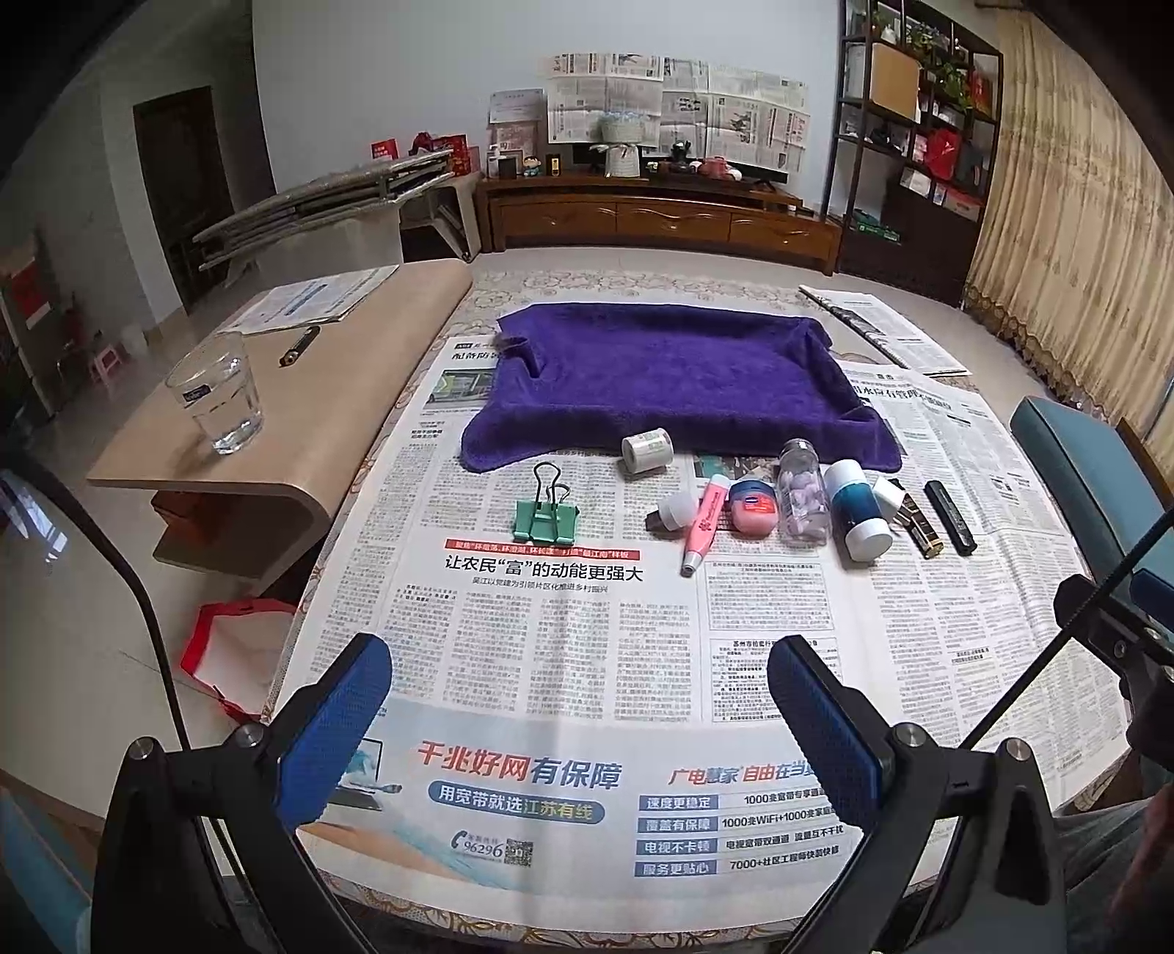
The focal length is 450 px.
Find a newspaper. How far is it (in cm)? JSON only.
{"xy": [580, 753], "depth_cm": 21.8}
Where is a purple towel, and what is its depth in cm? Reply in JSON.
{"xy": [585, 372], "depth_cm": 43.9}
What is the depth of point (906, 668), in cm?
23.4
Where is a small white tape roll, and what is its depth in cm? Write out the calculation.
Pixel: (650, 448)
Endpoints: (623, 458), (671, 444)
Size in the image = sqrt((671 - 623)^2 + (458 - 444)^2) = 50 px
True size: about 3.8 cm
Depth = focal length * true size / size in the image = 450 * 3.8 / 50 = 34.2 cm
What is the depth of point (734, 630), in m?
0.26
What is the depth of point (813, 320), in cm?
45.7
